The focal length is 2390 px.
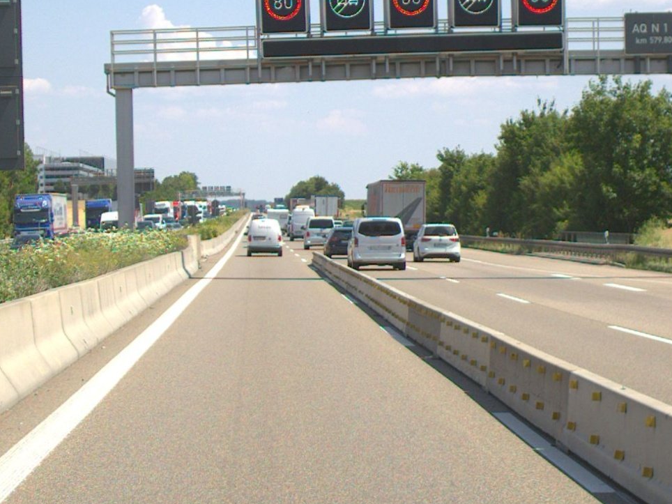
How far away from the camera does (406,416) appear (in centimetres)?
1966

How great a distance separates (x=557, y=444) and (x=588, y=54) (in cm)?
5518

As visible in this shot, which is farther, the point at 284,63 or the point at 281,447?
the point at 284,63

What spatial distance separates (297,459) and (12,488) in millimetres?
2448

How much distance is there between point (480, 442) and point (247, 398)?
15.3 feet

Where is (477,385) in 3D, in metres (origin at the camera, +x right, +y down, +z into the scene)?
(1.40, 1.32, 23.65)

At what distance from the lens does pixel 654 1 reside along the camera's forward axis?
71518mm

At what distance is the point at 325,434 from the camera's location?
58.2 feet

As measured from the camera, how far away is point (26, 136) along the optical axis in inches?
1250

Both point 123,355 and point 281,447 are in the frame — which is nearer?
point 281,447

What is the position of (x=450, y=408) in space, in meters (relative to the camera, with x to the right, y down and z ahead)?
(0.97, 1.32, 20.19)

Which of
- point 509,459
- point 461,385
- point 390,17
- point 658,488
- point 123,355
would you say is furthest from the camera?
point 390,17

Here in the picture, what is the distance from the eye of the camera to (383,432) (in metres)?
18.1

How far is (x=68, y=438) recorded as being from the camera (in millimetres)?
17446

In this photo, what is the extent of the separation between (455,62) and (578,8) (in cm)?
399

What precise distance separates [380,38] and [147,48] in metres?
7.02

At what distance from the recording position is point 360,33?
70973 millimetres

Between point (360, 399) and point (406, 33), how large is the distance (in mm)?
50168

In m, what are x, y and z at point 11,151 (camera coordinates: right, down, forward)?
(-4.32, -1.33, 31.74)

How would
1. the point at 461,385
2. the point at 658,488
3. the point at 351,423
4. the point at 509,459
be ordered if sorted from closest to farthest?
the point at 658,488 → the point at 509,459 → the point at 351,423 → the point at 461,385

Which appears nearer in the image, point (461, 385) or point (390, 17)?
point (461, 385)

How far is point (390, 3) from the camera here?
232 feet

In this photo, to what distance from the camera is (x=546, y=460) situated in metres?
15.8
